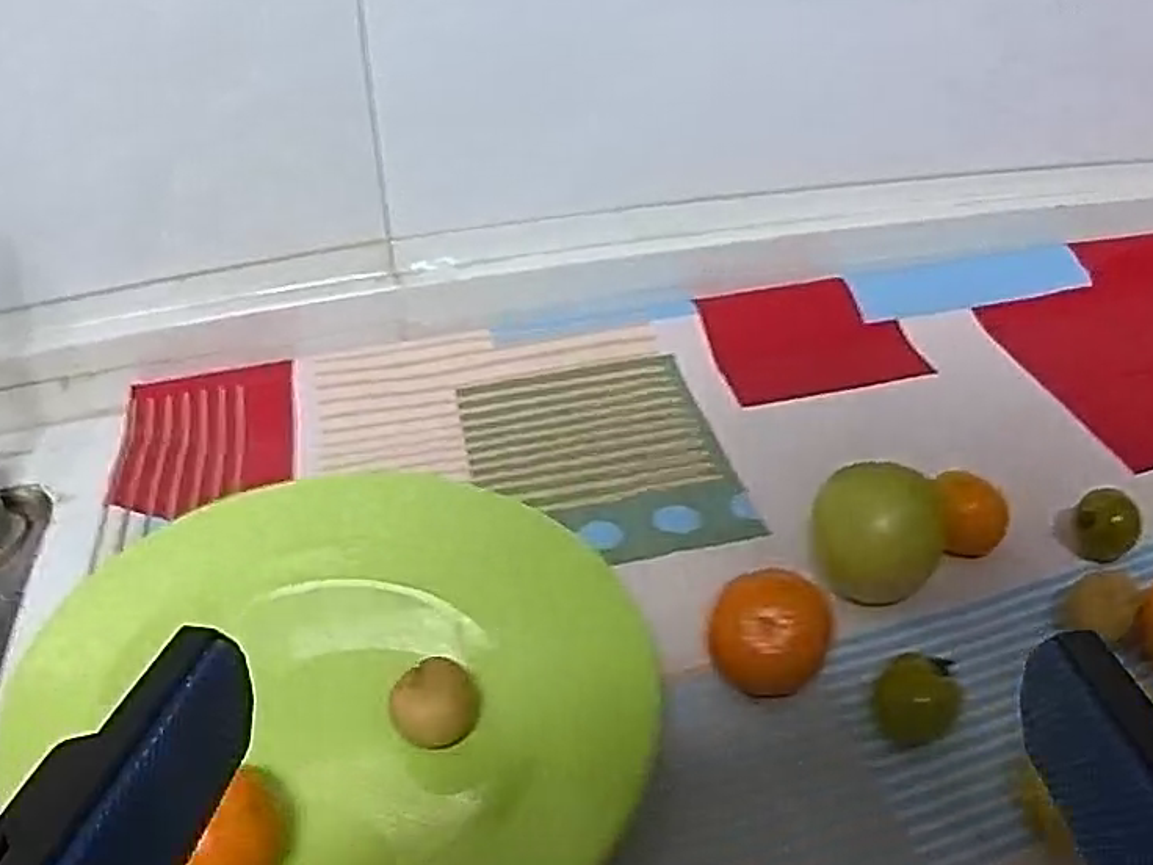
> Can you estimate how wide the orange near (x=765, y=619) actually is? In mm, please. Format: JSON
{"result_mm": 39}
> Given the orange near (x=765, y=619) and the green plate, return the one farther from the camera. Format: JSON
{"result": "orange"}
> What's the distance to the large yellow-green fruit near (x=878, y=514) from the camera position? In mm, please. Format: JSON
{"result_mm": 316}
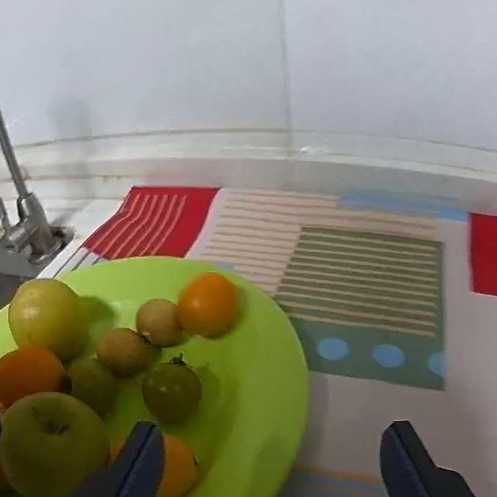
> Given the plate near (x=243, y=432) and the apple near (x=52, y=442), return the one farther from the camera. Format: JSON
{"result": "plate"}
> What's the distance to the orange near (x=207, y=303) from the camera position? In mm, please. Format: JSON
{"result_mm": 238}
